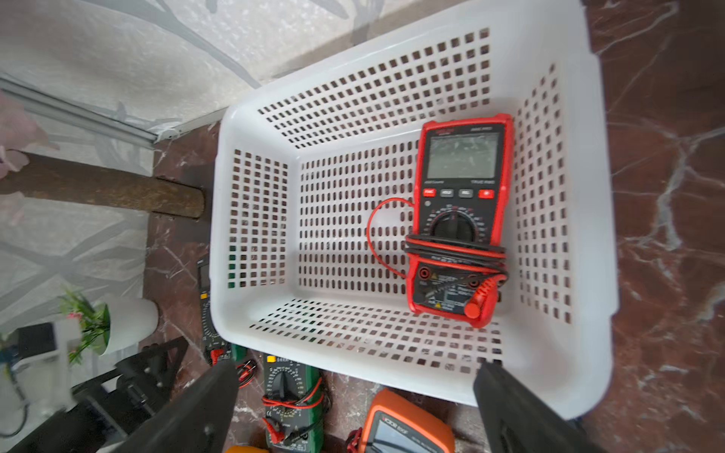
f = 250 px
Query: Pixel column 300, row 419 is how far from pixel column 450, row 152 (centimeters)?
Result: 33.3
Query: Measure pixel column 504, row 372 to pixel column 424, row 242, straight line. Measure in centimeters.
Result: 14.4
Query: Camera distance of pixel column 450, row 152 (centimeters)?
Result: 23.4
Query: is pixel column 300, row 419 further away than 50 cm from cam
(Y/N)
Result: N
